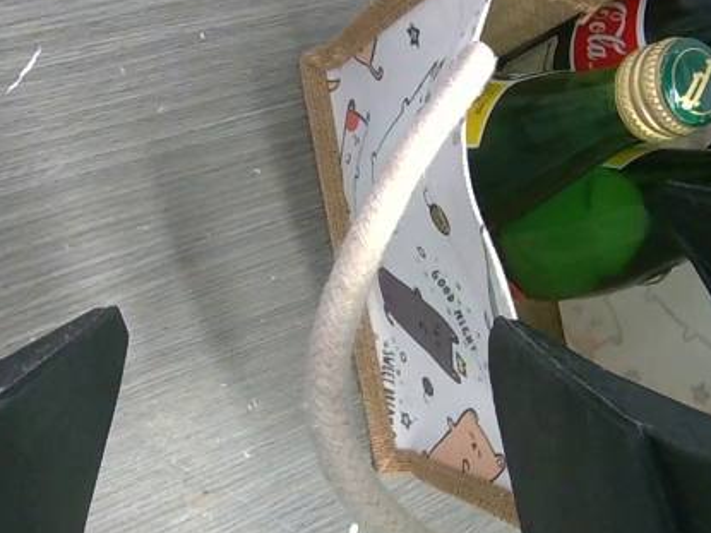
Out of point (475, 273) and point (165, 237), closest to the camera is point (475, 273).
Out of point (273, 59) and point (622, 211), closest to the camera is point (622, 211).
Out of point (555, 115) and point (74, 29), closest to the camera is point (555, 115).
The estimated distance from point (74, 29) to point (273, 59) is 9.5 cm.
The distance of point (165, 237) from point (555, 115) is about 18.1 cm.
